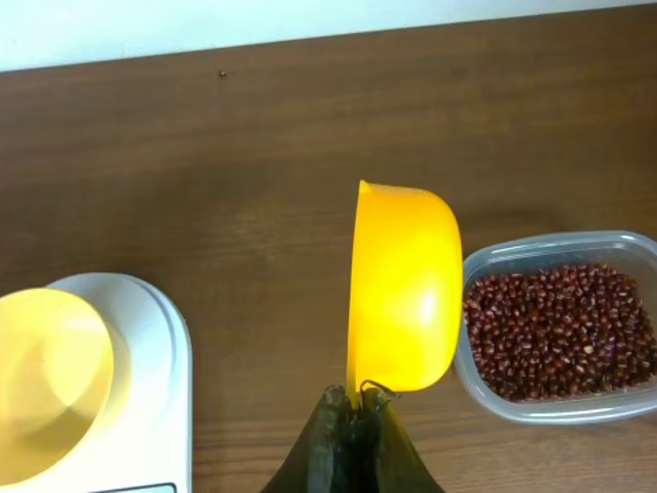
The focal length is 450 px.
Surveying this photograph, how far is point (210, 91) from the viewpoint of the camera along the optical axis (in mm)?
474

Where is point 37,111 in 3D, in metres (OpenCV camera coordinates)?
(-0.305, -0.142, 0.485)

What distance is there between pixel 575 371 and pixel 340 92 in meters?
0.335

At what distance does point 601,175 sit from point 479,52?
0.182 metres

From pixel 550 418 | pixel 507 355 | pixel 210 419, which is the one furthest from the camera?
pixel 210 419

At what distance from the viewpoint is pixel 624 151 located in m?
0.402

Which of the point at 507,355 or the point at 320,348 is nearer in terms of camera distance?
the point at 507,355

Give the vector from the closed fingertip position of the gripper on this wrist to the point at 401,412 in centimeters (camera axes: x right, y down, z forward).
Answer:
(5.0, 9.2, 24.1)

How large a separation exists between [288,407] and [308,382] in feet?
0.078

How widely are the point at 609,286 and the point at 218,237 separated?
32.4 cm

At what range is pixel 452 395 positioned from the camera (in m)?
0.337

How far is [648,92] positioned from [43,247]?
60.5cm

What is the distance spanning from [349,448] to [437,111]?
417mm

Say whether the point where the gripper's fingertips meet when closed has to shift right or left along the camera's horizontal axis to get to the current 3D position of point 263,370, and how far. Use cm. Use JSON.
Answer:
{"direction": "left", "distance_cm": 5.8}

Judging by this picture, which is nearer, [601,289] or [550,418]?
[550,418]

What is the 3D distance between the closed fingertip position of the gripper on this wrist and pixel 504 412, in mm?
207

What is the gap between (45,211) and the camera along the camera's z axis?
43.6 centimetres

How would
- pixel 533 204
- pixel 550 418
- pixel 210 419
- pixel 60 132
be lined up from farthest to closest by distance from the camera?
pixel 60 132 > pixel 533 204 > pixel 210 419 > pixel 550 418

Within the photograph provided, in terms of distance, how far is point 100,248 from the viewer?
0.416 metres

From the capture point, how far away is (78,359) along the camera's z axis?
1.098 feet

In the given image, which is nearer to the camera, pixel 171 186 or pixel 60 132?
pixel 171 186

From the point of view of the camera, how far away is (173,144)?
17.80 inches

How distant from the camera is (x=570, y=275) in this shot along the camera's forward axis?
31.8cm

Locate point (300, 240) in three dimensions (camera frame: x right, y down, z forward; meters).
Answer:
(-0.024, -0.006, 0.399)

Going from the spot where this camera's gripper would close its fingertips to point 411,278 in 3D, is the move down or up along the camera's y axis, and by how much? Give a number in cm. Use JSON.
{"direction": "up", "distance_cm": 2.7}

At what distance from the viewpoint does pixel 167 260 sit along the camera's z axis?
40.4 centimetres

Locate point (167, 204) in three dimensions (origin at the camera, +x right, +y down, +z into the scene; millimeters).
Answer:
(-150, -39, 426)
